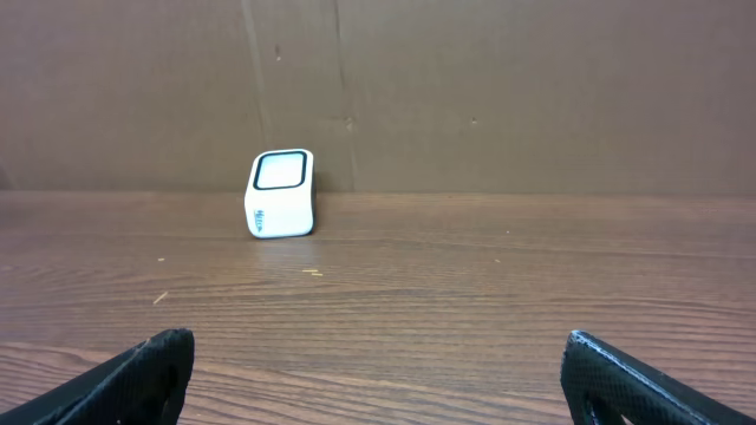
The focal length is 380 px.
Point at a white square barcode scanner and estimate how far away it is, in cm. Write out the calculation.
Location: (279, 198)
Endpoints: (246, 193), (314, 193)
Span in the image = 314 - 246 = 68 px
Actual span: about 9.3 cm
Distance = focal length * actual span / span in the image = 380 * 9.3 / 68 = 52.0 cm
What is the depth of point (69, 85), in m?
0.694
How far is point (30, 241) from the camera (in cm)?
57.8
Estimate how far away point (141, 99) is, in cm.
67.4
